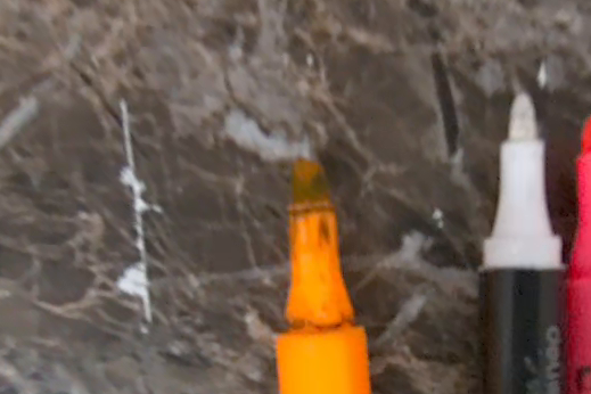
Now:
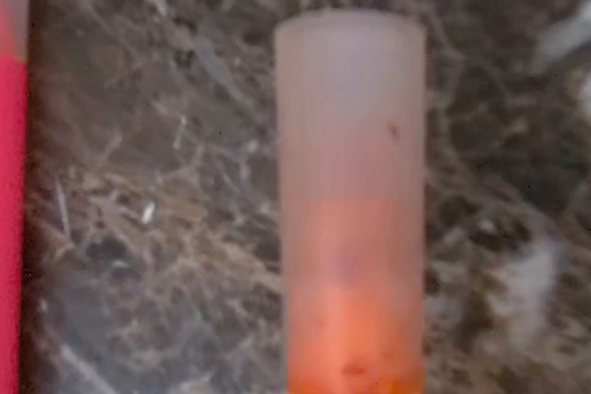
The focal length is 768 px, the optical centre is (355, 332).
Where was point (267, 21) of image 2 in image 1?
out of view
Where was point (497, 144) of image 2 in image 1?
out of view
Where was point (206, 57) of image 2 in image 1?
out of view
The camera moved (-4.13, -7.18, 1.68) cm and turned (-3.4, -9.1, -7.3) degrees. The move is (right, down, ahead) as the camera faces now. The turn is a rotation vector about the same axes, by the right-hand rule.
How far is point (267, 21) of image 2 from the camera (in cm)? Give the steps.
Match in image 1: out of view, so can't triangulate
Depth ≈ 11.1 cm
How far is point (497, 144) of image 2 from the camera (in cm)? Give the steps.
Match in image 1: out of view, so can't triangulate
Depth ≈ 11.0 cm
